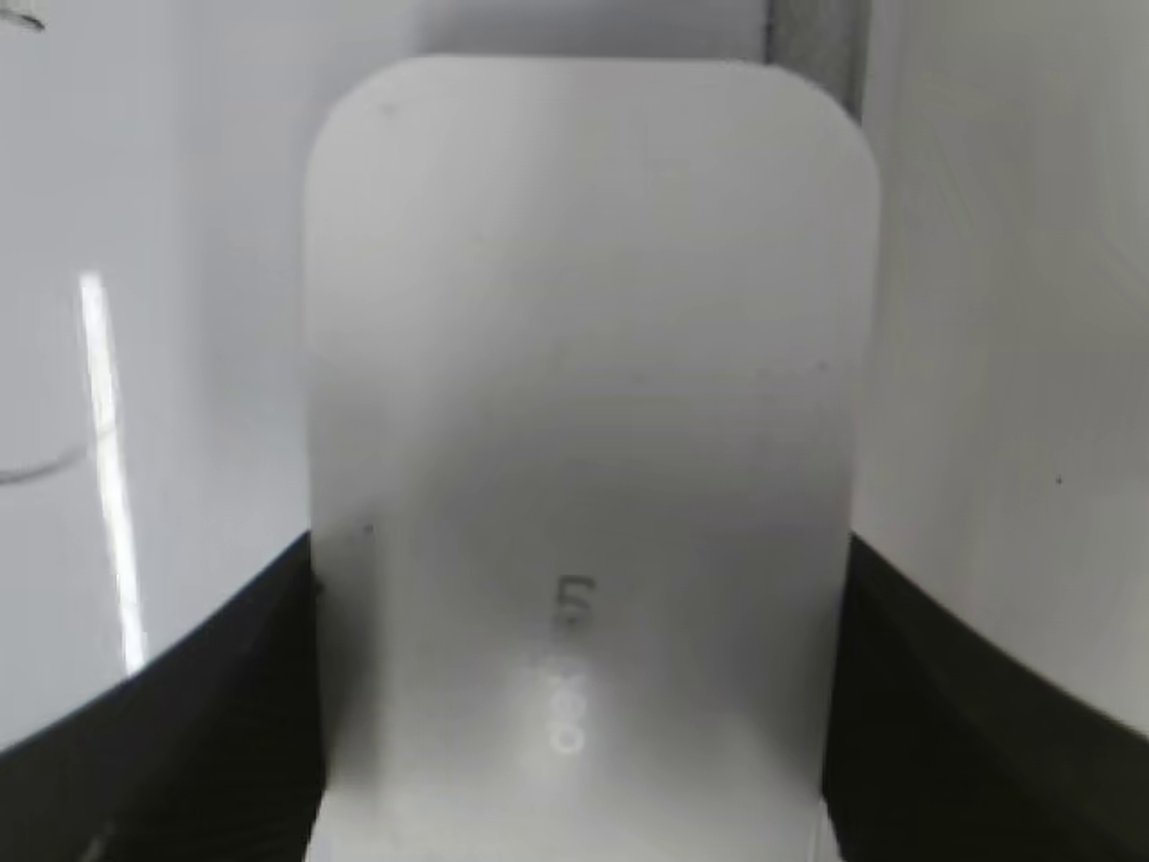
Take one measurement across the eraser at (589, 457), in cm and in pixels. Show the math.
True size: about 5.8 cm
Endpoints: (311, 457), (851, 457)
Size in pixels = 851 - 311 = 540 px
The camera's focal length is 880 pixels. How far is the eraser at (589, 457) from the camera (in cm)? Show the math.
Distance from the camera = focal length * true size / size in pixels = 880 * 5.8 / 540 = 9.5 cm
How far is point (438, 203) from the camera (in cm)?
9.2
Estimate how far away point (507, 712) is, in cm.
10.0
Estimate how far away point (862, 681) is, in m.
0.094
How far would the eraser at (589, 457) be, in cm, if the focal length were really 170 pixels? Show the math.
Distance from the camera = focal length * true size / size in pixels = 170 * 5.8 / 540 = 1.8 cm
